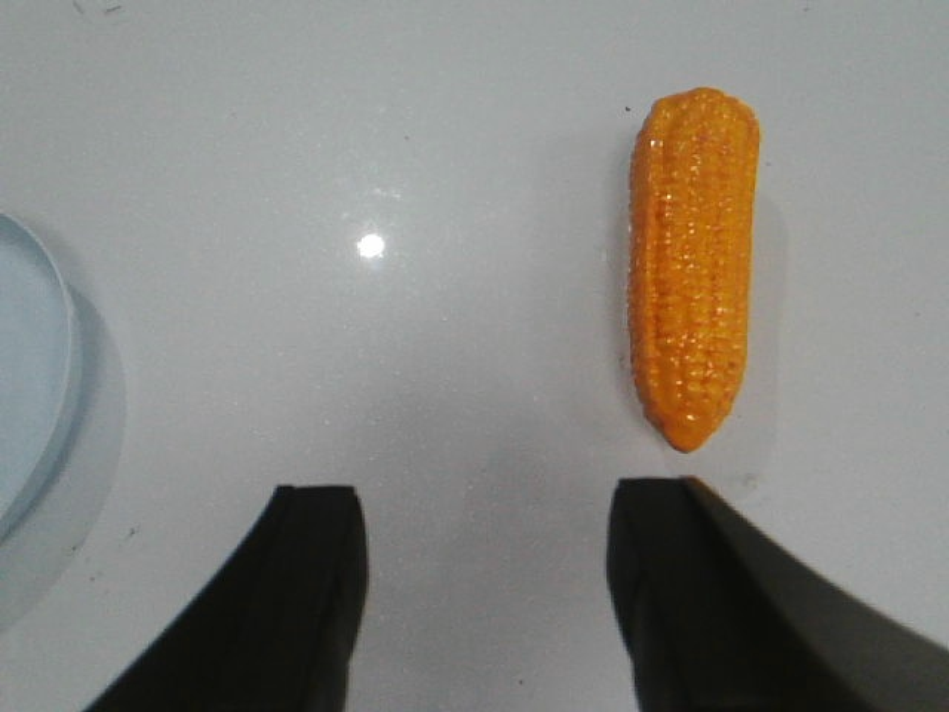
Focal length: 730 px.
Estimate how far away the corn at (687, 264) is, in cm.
27.3
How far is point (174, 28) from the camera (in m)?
0.385
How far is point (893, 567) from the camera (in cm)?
24.6
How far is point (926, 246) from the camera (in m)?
0.286
